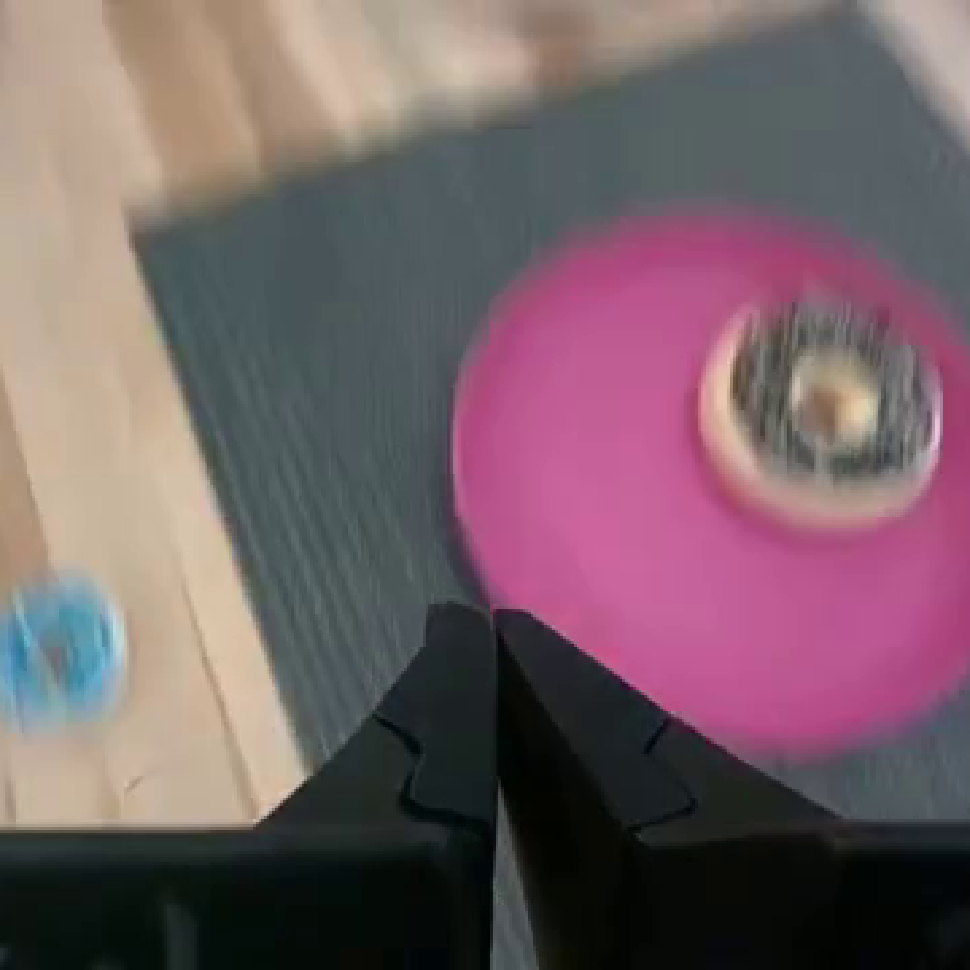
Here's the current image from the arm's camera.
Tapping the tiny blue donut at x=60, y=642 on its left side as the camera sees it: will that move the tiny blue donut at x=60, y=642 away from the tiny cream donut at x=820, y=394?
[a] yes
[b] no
[b]
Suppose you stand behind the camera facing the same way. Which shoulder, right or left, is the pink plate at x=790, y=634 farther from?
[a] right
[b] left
[b]
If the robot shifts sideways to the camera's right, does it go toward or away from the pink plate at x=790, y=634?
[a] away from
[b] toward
[b]
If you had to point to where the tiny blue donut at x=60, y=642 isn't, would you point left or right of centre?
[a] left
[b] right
[b]
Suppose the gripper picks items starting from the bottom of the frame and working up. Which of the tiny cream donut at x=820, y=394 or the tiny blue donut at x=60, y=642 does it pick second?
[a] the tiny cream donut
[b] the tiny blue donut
[a]
